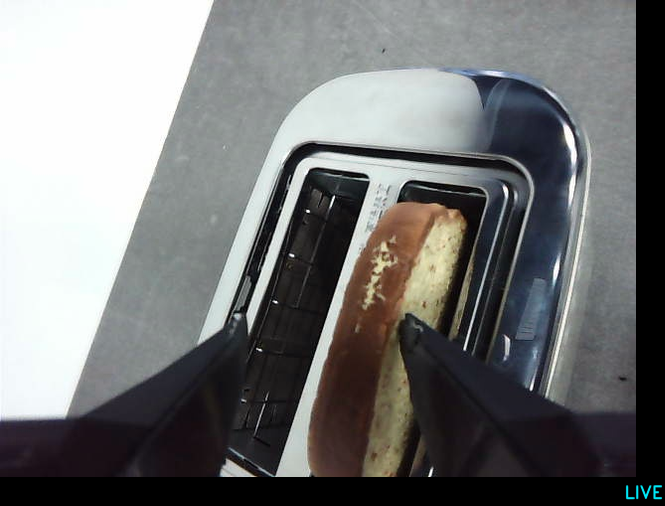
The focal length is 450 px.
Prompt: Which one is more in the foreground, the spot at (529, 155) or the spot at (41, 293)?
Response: The spot at (529, 155).

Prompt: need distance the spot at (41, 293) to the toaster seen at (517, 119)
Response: 51.2 centimetres.

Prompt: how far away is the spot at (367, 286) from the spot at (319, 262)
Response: 10.0 centimetres.

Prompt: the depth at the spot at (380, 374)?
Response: 14.0 centimetres.

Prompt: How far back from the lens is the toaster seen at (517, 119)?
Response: 18.4 centimetres.

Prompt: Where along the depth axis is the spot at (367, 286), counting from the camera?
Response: 14.9 centimetres.

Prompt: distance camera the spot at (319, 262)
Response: 24.8 centimetres.

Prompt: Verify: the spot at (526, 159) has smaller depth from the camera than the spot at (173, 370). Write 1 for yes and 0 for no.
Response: 0

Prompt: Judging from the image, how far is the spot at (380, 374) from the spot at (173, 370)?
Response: 6.8 centimetres.

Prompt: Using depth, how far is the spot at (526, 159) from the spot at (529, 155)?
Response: 0.2 centimetres.

